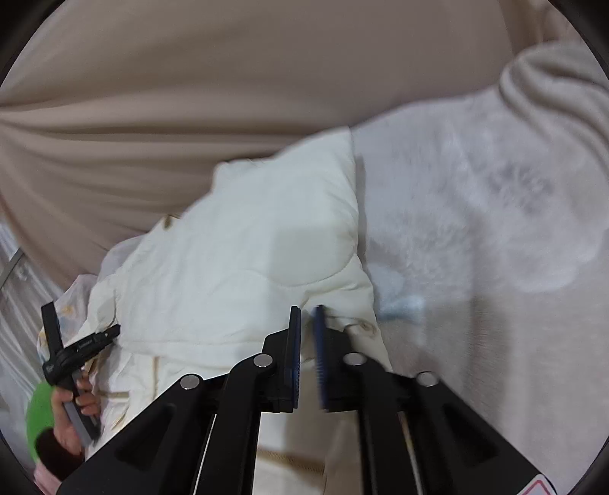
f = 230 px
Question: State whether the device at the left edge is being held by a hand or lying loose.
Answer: It is being held by a hand.

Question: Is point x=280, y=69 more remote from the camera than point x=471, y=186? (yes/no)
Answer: Yes

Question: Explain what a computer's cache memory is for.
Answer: Cache memory keeps frequently used data close to the processor so it can be fetched more quickly than from main memory.

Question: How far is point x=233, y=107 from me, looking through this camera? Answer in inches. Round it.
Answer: The depth is 10 in.

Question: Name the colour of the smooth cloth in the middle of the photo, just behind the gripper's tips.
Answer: That cloth is white.

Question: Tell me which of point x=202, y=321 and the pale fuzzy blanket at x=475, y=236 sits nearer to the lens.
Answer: It's the pale fuzzy blanket at x=475, y=236.

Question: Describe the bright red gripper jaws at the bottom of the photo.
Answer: The gripper jaws at the bottom are black rather than red, with round silvery fasteners on them.

